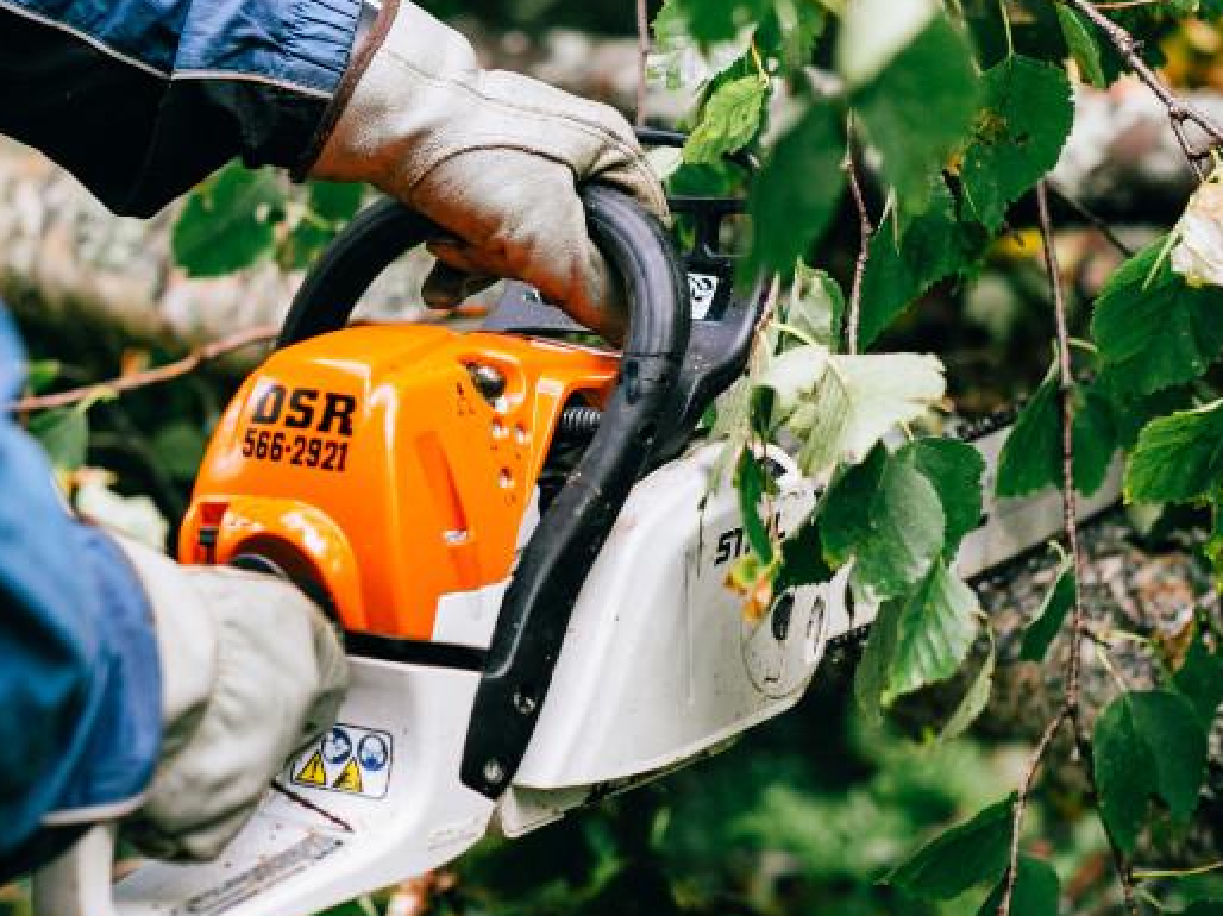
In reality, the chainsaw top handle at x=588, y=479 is 0.18 m wide.
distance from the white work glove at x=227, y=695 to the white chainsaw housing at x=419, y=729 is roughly 0.16 m
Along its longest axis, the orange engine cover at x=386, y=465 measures 0.20 m.
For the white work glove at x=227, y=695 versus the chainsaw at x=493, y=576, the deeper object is the chainsaw.
